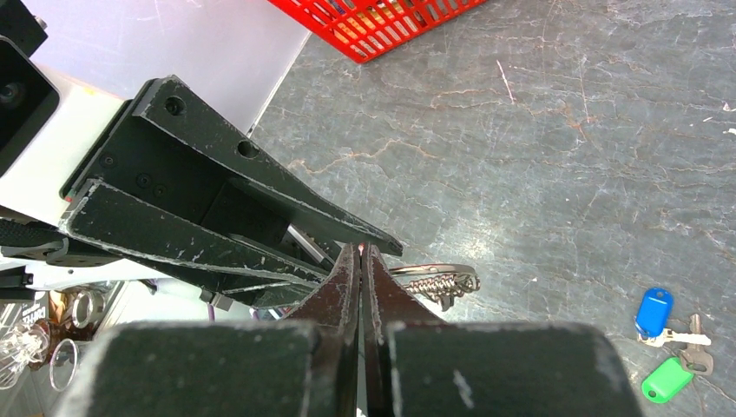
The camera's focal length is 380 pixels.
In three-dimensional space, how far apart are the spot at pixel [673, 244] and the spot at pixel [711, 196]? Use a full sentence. The distance separating the spot at pixel [673, 244] and the spot at pixel [711, 196] is roughly 56 millimetres.
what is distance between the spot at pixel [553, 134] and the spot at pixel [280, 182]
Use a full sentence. The 3D distance between the spot at pixel [553, 134] and the spot at pixel [280, 182] comes to 383 millimetres.
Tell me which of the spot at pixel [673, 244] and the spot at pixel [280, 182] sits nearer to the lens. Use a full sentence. In the comparison between the spot at pixel [673, 244] and the spot at pixel [280, 182], the closer to the camera is the spot at pixel [280, 182].
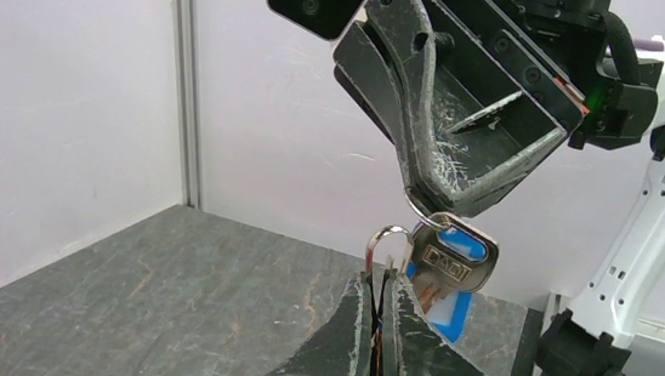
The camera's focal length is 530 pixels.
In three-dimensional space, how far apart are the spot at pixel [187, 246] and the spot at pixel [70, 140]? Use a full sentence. The distance separating the spot at pixel [187, 246] and the spot at pixel [70, 140] is roughly 243 millimetres.
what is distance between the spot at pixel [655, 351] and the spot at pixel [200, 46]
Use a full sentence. The 3D distance between the spot at pixel [655, 351] and the spot at pixel [200, 46] comes to 919 millimetres.
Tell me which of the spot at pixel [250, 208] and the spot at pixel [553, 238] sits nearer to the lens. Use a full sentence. In the comparison between the spot at pixel [250, 208] and the spot at pixel [553, 238], the closer to the camera is the spot at pixel [553, 238].
